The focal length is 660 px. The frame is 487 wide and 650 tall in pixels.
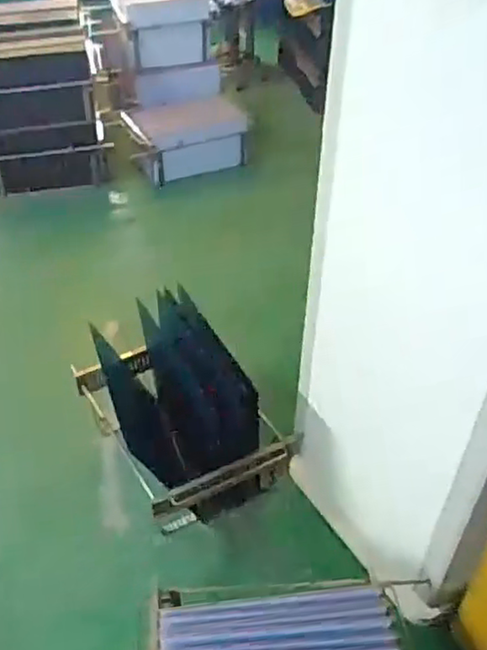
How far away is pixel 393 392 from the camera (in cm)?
138.6

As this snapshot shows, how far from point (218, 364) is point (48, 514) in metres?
1.128

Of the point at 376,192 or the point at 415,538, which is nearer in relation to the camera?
the point at 376,192

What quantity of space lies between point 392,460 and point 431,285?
16.36 inches

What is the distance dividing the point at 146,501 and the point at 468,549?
0.787 meters

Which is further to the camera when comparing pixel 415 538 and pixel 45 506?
pixel 45 506

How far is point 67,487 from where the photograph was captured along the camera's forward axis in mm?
2500

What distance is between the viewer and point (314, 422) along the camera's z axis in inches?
66.80

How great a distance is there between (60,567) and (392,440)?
149.0 centimetres

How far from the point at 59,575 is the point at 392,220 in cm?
178.6

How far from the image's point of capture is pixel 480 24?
39.98 inches

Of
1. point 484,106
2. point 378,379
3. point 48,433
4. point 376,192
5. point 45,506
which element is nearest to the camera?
point 484,106

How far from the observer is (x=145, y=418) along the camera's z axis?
178.6cm

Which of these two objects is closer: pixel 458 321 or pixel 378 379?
pixel 458 321

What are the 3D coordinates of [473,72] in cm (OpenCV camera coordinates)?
(33.1, -36.1, 104.6)

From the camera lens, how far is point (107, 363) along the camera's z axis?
1.826m

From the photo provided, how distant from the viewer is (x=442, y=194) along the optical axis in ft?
3.775

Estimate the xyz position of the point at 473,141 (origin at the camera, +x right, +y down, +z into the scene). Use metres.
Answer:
(0.344, -0.271, 1.075)

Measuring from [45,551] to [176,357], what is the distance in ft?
3.574

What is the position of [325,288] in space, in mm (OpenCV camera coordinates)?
(177, -76, 1483)

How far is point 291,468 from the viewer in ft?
6.088

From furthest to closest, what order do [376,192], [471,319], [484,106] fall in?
[376,192], [471,319], [484,106]

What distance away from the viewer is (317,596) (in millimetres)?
1208
